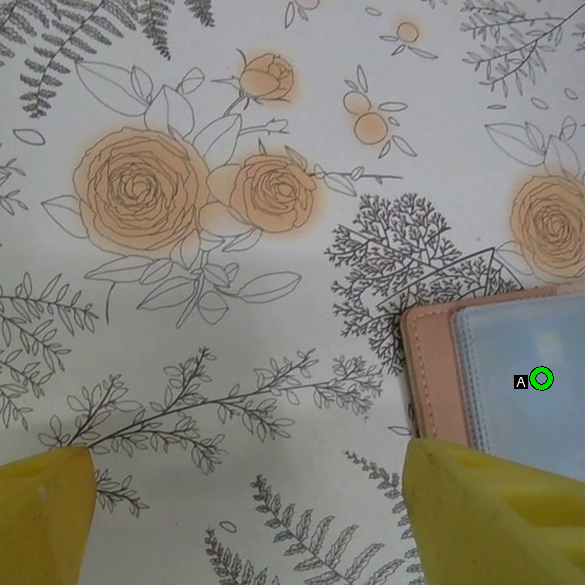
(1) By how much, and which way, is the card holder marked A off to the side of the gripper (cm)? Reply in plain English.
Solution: The horizontal offset in the image from the tool tip to the card holder marked A is 9.3cm right.
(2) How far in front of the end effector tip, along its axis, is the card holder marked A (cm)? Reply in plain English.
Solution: The forward distance from the fingertips along the gripper's axis to the card holder marked A is 5.3cm.
